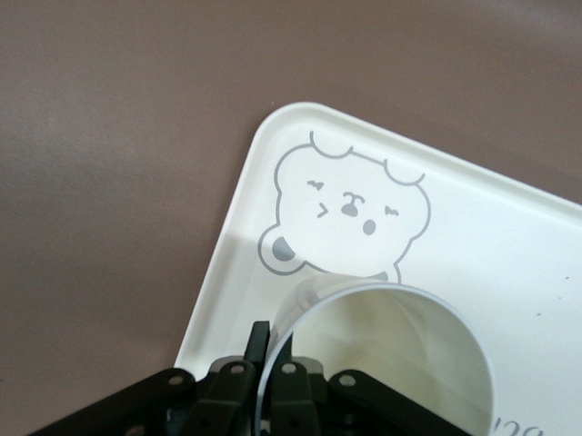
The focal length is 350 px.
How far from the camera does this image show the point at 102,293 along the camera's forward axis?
21.1 cm

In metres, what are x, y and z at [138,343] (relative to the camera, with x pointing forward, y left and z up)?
(0.213, 0.094, -0.074)

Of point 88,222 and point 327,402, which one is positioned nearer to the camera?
point 327,402

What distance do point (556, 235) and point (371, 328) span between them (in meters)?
0.148

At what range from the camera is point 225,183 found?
0.713ft

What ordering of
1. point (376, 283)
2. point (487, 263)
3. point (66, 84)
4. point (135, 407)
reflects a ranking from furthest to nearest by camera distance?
point (487, 263), point (66, 84), point (376, 283), point (135, 407)

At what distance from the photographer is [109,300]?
21.1 cm

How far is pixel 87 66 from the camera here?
20.9 cm

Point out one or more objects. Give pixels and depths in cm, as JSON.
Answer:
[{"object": "cup", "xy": [391, 355], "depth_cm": 18.6}, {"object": "tray", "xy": [509, 218], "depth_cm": 23.1}]

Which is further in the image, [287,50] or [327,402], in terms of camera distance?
[287,50]

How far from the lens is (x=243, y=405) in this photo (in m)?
0.097

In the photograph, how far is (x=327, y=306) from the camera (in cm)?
20.1

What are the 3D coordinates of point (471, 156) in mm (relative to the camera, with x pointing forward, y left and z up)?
(232, -118, 43)

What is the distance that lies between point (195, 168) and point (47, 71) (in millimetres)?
103

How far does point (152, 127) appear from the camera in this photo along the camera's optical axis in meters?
0.213

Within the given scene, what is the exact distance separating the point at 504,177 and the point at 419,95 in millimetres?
76

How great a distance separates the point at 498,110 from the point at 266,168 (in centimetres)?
16.1

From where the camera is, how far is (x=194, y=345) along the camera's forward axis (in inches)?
8.31
